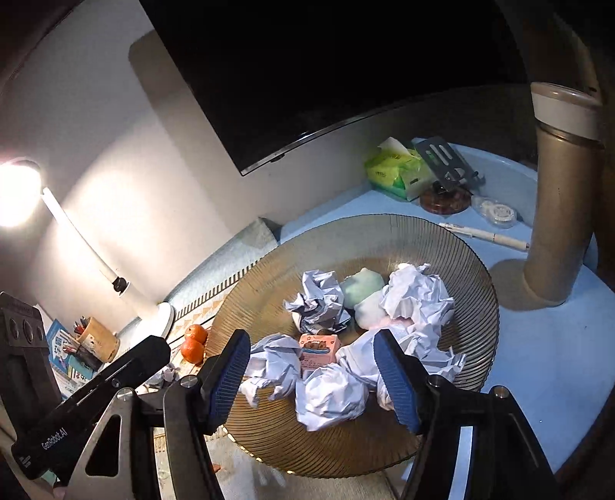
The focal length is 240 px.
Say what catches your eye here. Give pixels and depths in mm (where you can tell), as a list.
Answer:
- blue counter [546, 346]
- small pink carton [317, 350]: 213 mm
- paper ball [331, 396]: 154 mm
- pencil cup [94, 339]

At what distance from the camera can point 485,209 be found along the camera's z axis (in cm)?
27.5

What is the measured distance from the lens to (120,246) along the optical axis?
41.9 centimetres

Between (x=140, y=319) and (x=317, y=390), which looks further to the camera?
(x=140, y=319)

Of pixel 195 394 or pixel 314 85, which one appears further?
pixel 314 85

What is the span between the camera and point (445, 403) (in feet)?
0.20

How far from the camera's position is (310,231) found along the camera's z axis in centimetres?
30.2

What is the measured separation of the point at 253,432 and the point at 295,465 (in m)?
0.05

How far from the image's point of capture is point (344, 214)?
17.55 inches

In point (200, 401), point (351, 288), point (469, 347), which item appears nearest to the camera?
point (200, 401)

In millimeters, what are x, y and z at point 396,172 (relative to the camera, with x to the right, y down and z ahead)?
(152, -175, 371)

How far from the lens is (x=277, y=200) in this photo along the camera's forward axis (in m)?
0.48

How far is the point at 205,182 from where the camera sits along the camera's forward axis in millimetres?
420

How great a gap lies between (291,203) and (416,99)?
0.34 meters

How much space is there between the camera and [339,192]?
20.00 inches

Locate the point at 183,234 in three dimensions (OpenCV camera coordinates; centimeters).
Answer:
(-27.7, -8.3, 46.2)

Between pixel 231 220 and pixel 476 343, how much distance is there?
47.8 centimetres

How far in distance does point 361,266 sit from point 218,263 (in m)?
0.34
